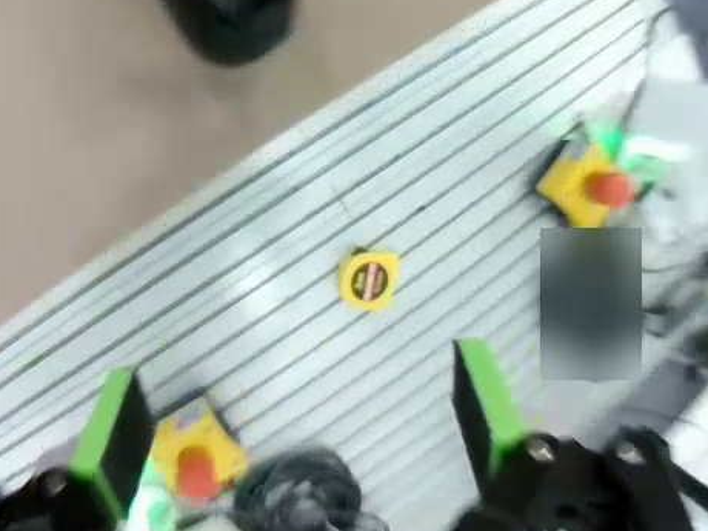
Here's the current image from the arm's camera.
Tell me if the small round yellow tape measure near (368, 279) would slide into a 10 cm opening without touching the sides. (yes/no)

yes

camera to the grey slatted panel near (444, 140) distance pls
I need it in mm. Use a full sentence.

From where the picture was taken, the grey slatted panel near (444, 140) is about 557 mm away.

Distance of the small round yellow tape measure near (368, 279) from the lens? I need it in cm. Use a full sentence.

The camera sees the small round yellow tape measure near (368, 279) at a depth of 53.8 cm.

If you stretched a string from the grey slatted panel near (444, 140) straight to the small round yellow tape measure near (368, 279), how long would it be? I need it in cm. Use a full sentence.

The actual distance between the grey slatted panel near (444, 140) and the small round yellow tape measure near (368, 279) is close to 16.2 cm.

